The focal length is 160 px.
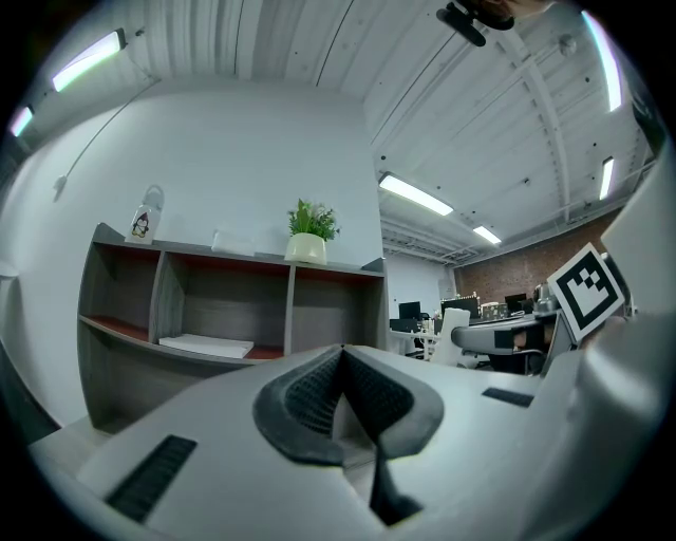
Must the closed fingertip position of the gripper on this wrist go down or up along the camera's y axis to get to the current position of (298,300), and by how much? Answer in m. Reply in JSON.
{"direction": "down", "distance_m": 0.040}

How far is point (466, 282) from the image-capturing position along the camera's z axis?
4.528m

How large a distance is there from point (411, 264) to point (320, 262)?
4.372 metres

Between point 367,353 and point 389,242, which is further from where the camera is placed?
point 389,242

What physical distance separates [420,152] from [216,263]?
2.267 metres

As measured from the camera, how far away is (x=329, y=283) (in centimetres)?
49.6

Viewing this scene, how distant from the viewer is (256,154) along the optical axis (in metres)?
0.521

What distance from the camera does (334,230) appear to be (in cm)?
41.3

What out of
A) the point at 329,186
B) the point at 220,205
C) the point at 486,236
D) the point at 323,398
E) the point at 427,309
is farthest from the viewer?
the point at 427,309

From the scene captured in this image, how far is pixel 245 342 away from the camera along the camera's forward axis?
354 mm

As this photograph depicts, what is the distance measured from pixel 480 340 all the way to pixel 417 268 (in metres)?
4.633

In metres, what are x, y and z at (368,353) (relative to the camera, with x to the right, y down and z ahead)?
(0.018, 0.053, 0.093)

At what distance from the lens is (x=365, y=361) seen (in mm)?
83

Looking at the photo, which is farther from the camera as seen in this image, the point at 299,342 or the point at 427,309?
the point at 427,309

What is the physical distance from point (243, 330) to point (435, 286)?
5087 millimetres

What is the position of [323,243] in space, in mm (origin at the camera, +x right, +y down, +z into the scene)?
(-42, -65, 403)

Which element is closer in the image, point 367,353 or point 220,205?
point 367,353

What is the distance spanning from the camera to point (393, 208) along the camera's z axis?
263.5 cm

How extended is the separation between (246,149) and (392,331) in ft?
11.807

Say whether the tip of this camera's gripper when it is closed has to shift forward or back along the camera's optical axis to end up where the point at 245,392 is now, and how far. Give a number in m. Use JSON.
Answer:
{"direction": "back", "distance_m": 0.060}

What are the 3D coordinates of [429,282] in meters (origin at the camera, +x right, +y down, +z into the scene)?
(2.614, 0.408, 4.313)

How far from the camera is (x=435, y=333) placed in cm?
225.8

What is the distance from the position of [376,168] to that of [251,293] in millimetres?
2164

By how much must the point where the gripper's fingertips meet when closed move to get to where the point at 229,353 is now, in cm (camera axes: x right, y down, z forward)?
(-22.6, 11.4, 14.7)

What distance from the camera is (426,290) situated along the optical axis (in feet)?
13.769

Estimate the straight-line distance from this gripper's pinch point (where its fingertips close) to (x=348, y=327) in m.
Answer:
0.397

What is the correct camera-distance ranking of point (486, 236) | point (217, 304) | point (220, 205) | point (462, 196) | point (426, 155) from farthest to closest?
point (486, 236), point (462, 196), point (426, 155), point (220, 205), point (217, 304)
